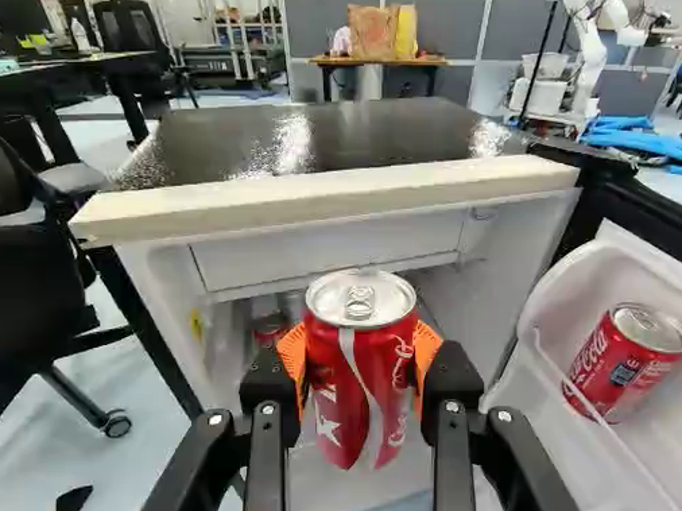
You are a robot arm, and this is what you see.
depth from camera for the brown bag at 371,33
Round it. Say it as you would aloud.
Two hundred twenty-six centimetres
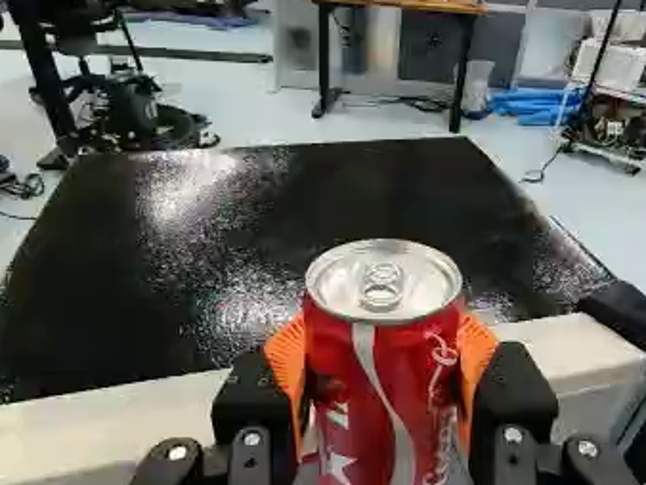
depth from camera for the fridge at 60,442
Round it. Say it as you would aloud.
Twenty-four centimetres
